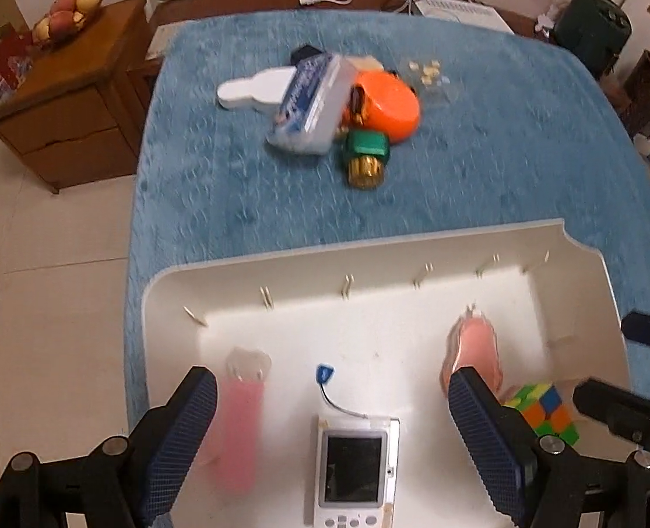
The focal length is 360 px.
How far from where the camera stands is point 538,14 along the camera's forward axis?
0.987 m

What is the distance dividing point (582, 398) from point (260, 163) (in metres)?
0.301

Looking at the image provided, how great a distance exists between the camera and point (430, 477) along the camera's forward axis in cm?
23.1

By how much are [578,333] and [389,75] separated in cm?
28.9

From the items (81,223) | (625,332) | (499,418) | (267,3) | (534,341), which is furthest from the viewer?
(81,223)

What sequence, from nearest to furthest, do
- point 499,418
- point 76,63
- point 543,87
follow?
point 499,418 → point 543,87 → point 76,63

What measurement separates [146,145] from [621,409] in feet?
1.356

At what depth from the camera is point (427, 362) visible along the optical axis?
10.34 inches

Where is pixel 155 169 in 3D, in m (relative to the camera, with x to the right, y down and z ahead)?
(-0.162, -0.091, 0.308)

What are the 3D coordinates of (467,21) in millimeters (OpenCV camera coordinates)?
(429, -744, 843)

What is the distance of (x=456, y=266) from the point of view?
26.3cm

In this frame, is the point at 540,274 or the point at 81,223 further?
the point at 81,223

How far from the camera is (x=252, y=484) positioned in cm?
22.2

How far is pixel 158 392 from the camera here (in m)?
0.174

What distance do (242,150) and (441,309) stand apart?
0.227m

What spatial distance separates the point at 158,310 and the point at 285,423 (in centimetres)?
12.2

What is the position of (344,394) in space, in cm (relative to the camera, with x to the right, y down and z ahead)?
(1.4, 9.6, 25.1)

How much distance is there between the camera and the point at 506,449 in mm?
71

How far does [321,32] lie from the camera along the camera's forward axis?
1.277 ft

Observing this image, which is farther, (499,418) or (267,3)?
(267,3)

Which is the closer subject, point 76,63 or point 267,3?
point 76,63

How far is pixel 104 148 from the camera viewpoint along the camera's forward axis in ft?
2.914

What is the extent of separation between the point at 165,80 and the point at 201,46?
7.0 centimetres
